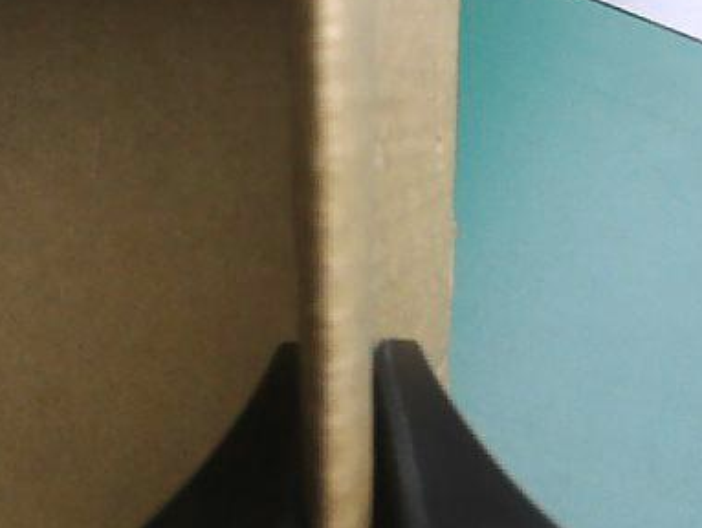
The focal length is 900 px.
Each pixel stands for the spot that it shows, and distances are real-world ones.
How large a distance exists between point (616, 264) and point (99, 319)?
257mm

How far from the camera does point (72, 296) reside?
0.734 ft

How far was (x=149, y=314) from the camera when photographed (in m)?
0.220

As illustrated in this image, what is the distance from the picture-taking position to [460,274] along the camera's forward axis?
407 millimetres

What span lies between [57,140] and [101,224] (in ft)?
0.076

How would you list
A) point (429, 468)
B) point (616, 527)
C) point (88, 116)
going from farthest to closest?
point (616, 527), point (88, 116), point (429, 468)

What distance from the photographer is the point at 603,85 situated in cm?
44.3

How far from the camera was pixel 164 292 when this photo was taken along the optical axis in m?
0.219

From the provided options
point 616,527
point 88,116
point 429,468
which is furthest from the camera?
point 616,527

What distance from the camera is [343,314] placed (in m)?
0.086

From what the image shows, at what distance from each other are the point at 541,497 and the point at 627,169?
0.513 ft

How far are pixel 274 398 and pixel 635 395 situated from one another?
313 mm

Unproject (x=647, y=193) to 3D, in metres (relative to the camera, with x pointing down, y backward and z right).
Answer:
(-0.033, -0.421, 0.137)

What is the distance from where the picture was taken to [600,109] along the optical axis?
43.9 centimetres

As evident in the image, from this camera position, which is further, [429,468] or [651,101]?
[651,101]

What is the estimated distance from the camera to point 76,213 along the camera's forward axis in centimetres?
22.0

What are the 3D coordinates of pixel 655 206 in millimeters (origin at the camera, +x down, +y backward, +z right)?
(-27, -418, 139)

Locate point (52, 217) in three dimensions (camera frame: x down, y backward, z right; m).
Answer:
(-0.011, -0.221, -0.073)

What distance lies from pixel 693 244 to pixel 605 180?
47mm

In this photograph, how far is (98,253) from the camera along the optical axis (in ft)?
0.724

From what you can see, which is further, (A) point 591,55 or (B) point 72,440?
(A) point 591,55

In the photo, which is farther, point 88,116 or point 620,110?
point 620,110

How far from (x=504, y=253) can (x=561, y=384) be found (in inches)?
2.42
